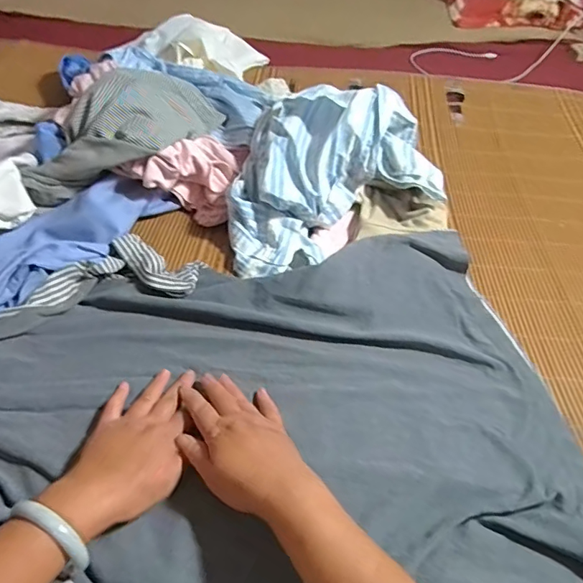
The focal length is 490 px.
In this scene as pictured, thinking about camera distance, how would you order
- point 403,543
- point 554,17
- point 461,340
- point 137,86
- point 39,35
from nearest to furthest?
point 403,543 < point 461,340 < point 137,86 < point 39,35 < point 554,17

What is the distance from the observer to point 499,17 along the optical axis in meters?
1.51

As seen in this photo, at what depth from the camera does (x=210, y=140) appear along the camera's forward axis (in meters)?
0.82

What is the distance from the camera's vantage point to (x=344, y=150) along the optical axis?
69.4cm

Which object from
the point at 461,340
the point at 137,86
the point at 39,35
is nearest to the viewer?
the point at 461,340

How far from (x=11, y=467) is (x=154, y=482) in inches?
5.83

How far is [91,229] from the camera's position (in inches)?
27.23

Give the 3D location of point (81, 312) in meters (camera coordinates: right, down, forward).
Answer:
(-0.260, 0.026, 0.608)

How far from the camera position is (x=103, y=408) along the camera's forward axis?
0.51 metres

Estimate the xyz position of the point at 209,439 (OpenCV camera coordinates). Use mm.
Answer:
(-77, 138, 458)

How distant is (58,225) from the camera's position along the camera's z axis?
69.6 centimetres

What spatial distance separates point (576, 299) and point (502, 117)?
21.57 inches

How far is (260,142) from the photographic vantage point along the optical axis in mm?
757

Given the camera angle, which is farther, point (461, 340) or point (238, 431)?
point (461, 340)

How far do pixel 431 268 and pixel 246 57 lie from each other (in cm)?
75.6

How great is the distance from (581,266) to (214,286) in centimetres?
56.8

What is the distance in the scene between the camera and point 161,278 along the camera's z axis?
63.8cm

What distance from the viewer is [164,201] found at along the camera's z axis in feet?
2.54

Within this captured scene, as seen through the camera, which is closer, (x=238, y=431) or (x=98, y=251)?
(x=238, y=431)

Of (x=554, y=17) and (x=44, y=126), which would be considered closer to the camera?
(x=44, y=126)

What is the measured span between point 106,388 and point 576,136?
1.04 metres

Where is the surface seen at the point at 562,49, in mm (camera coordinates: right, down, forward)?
(741, -660, 1346)

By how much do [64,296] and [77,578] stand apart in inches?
12.82
